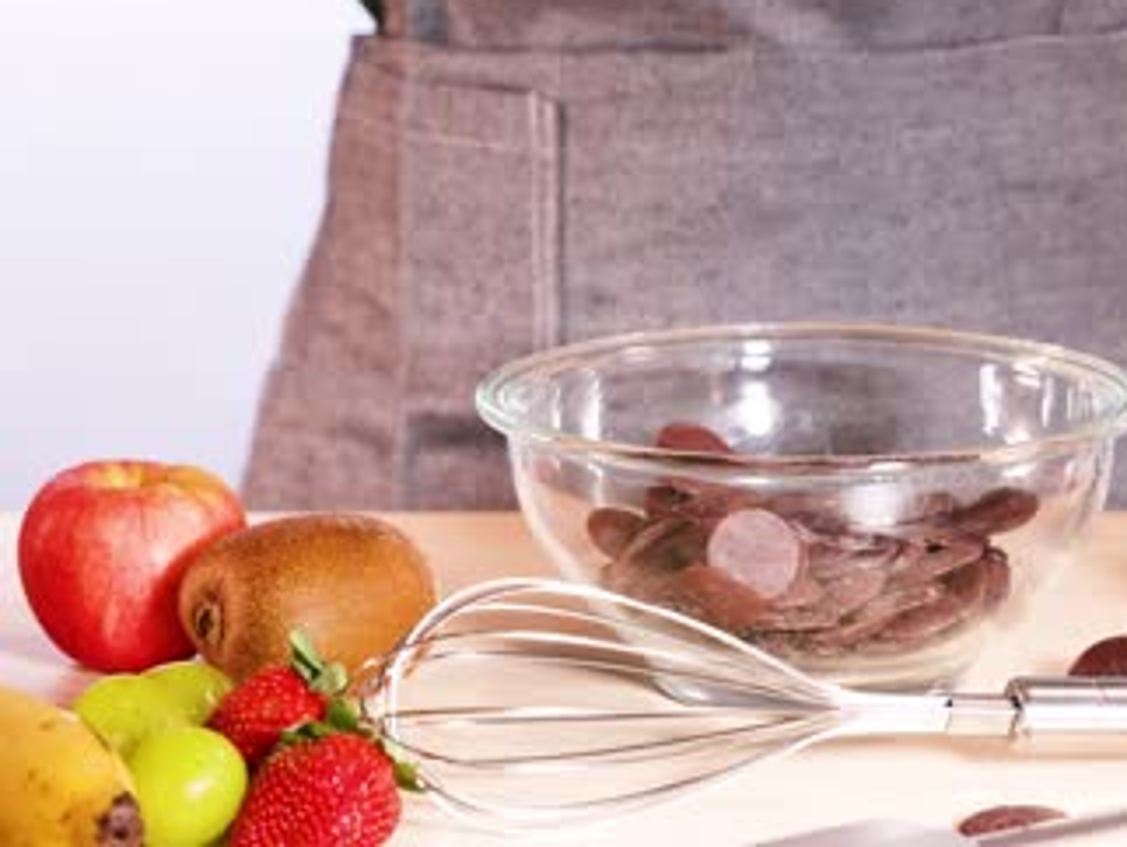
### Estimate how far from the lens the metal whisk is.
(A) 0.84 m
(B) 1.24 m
B

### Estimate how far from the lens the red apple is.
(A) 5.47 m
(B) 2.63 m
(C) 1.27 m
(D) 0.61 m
C

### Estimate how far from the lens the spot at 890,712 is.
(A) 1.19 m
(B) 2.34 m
A

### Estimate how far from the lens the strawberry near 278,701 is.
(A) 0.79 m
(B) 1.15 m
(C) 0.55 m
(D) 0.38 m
B

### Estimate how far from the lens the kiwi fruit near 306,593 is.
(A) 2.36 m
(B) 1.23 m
B

